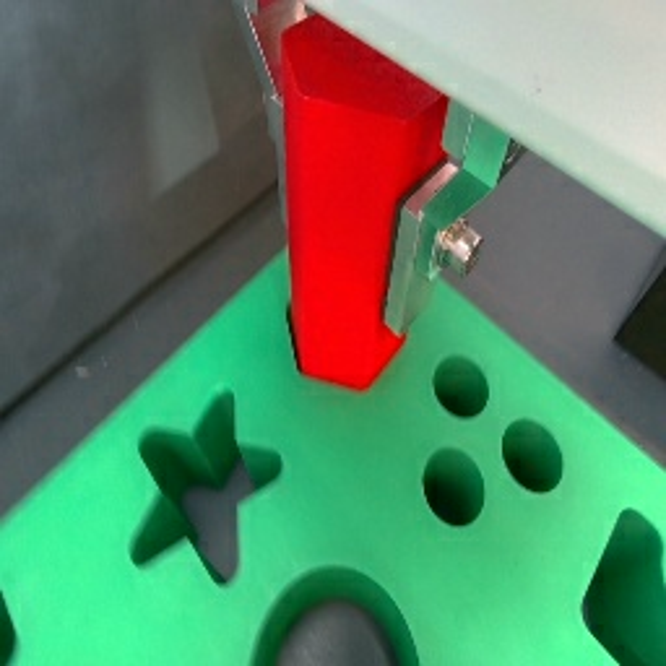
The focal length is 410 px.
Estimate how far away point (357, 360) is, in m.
0.150
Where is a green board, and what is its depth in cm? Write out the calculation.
Location: (469, 500)
Endpoints: (63, 461), (651, 461)
Apparent span = 651 - 63 = 588 px
Actual span ≈ 22.0 cm
Depth = focal length × actual span / apparent span = 410 × 22.0 / 588 = 15.3 cm
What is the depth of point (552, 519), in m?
0.140
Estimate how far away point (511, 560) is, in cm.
13.5
